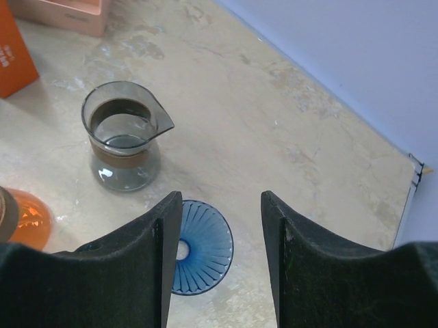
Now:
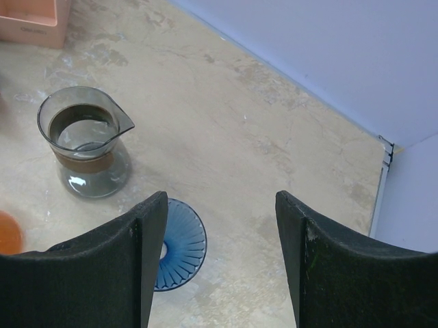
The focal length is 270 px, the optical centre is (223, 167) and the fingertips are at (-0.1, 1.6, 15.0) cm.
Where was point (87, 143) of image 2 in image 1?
[119, 135]
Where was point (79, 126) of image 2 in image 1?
[115, 118]
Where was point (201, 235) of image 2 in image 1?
[228, 242]
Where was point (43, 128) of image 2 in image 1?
[86, 119]
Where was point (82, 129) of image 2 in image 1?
[117, 121]
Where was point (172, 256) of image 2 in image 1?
[196, 259]
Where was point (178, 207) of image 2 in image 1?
[207, 211]
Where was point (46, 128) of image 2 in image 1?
[88, 119]
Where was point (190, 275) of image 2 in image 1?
[214, 281]
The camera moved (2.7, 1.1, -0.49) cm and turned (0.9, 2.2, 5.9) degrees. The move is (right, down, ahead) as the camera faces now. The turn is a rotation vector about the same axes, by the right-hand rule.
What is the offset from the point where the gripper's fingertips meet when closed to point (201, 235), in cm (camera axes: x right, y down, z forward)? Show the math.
Same point in image 1: (228, 242)
Lens distortion: small
With the camera's turn undone = (228, 242) rotated by (-0.9, -2.2, -5.9) degrees = (226, 246)
Shift in x = 226 − 201 = 25 px
Pixels from centre = 226 − 223 = 3 px
Depth = (focal length × move right − pixels from centre × move ahead) ÷ shift = (270 × 2.7 − 3 × (-0.49)) ÷ 25 = (729 − (-1.47)) ÷ 25 = 730.47 ÷ 25 = 29.2 cm
Right of the camera = (x − centre x) × depth ÷ focal length = (201 − 223) × 29.2 ÷ 270 = -2.4 cm
Down from the camera = (y − centre y) × depth ÷ focal length = (235 − 167) × 29.2 ÷ 270 = 7.4 cm
From the fingertips = (right, down, depth) − fingertips = (-2.4, 7.4, 29.2) − (-0.1, 1.6, 15.0) = (-2.3, 5.8, 14.2) cm
Is that point where the fingertips would close? no
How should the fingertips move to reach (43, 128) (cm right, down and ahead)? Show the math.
Same point in image 1: (86, 119)
Lens distortion: small
With the camera's turn undone = (86, 119) rotated by (-0.9, -2.2, -5.9) degrees = (69, 138)
Shift in x = 69 − 43 = 26 px
Pixels from centre = 69 − 223 = -154 px
Depth = (focal length × move right − pixels from centre × move ahead) ÷ shift = (270 × 2.7 − (-154) × (-0.49)) ÷ 26 = (729 − 75.46) ÷ 26 = 653.54 ÷ 26 = 25.1 cm
Right of the camera ≈ -17.0 cm
Down from the camera ≈ -3.7 cm
From the fingertips = (right, down, depth) − fingertips = (-17.0, -3.7, 25.1) − (-0.1, 1.6, 15.0) = (-16.9, -5.3, 10.1) cm
Is that point where the fingertips would close? no
